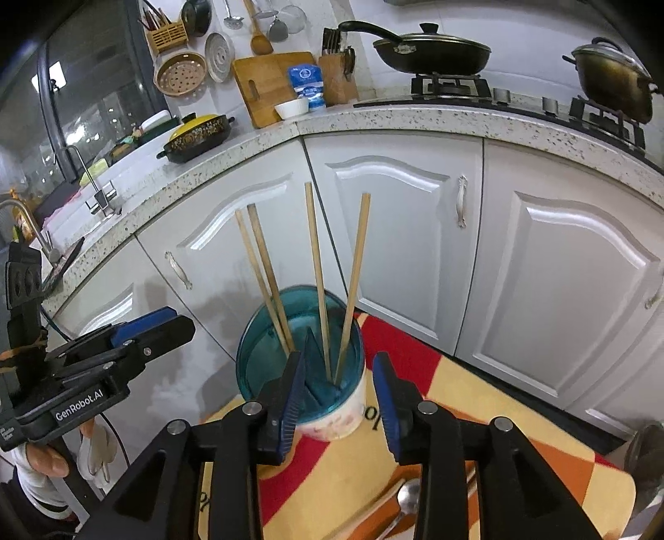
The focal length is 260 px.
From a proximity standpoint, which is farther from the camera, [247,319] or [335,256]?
[335,256]

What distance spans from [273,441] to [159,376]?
64.8 centimetres

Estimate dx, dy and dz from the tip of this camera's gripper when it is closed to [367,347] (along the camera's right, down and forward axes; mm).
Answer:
(46, 36, 220)

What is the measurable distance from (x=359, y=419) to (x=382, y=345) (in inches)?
4.64

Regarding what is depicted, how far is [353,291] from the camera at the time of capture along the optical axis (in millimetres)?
199

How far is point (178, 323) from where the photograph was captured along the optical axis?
14.2cm

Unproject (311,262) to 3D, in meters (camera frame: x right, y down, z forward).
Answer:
(-0.071, -0.101, 0.787)

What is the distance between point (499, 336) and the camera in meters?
0.560

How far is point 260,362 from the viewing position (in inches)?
9.60

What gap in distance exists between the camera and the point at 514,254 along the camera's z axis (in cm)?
40.1

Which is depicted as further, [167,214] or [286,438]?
[167,214]

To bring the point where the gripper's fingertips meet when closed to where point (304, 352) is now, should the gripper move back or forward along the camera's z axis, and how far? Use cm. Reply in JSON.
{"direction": "forward", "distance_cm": 13.0}

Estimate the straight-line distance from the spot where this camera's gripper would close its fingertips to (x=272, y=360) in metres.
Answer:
0.144

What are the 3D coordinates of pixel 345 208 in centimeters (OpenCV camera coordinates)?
(2.9, -23.6, 67.1)

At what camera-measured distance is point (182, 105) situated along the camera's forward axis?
67.9cm

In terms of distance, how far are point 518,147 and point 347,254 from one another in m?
0.610

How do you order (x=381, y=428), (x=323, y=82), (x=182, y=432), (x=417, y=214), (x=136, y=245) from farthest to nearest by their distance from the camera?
(x=323, y=82) → (x=417, y=214) → (x=136, y=245) → (x=381, y=428) → (x=182, y=432)

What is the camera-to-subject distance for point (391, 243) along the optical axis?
63.7 centimetres

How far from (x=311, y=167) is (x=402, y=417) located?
692 millimetres

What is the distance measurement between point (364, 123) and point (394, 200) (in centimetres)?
18.6

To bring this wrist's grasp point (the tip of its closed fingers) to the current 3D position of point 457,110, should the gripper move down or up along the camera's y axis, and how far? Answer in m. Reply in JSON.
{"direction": "up", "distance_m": 0.320}

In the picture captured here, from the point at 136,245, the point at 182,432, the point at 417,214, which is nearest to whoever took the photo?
the point at 182,432

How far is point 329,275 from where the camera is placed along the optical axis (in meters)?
0.876

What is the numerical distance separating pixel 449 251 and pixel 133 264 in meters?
0.674

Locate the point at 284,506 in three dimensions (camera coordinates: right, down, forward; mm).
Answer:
(-56, 239, 213)

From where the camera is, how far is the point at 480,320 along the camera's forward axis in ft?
1.900

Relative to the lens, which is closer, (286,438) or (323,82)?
(286,438)
